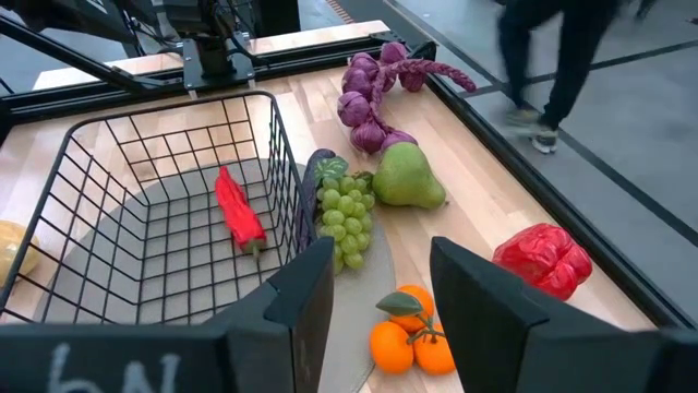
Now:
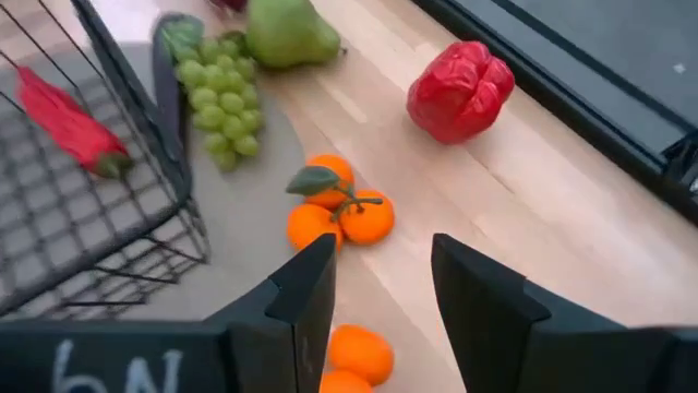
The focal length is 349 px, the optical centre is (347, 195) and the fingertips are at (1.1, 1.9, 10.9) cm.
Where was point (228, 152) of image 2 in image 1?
[339, 261]
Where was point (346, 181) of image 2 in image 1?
[427, 313]
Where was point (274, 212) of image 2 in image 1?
[360, 318]
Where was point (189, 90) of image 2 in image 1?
[324, 208]
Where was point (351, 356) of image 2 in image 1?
out of view
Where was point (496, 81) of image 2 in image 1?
[574, 265]
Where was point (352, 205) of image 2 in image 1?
[428, 335]
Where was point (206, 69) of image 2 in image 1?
[342, 197]
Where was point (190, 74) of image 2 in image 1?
[329, 199]
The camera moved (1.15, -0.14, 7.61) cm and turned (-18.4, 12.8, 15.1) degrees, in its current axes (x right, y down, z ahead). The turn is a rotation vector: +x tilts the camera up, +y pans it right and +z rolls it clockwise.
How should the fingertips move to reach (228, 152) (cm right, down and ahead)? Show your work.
Same point in image 1: (339, 261)
Lens distortion: small
Without the rotation = (339, 261) rotated by (18.4, -12.8, -15.1) degrees = (263, 159)
Parallax in x = 263 - 228 = 35 px
Pixels from centre = 263 - 347 = -84 px
Depth = (focal length · move right - pixels from centre · move ahead) / parallax = (349 · 1.15 - (-84) · 7.61) / 35 = (401.35 - (-639.24)) / 35 = 1040.59 / 35 = 29.7 cm
Right of the camera = (x - centre x) · depth / focal length = (228 - 347) · 29.7 / 349 = -10.1 cm
Down from the camera = (y - centre y) · depth / focal length = (152 - 195) · 29.7 / 349 = -3.7 cm
Offset = (right, down, depth) - fingertips = (-10.1, -3.7, 29.7) - (1.1, 1.9, 10.9) = (-11.2, -5.6, 18.8) cm
Is that point where the fingertips would close? no
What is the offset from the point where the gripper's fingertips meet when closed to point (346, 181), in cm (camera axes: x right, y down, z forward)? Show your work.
Same point in image 1: (427, 313)
Lens distortion: small, but there's too little parallax to triangulate reliably
Depth ≈ 26.9 cm
Right of the camera = (x - centre x) · depth / focal length = (346 - 347) · 26.9 / 349 = -0.1 cm
Down from the camera = (y - centre y) · depth / focal length = (181 - 195) · 26.9 / 349 = -1.1 cm
Offset = (right, down, depth) - fingertips = (-0.1, -1.1, 26.9) - (1.1, 1.9, 10.9) = (-1.2, -3.0, 16.0) cm
Is that point where the fingertips would close? no
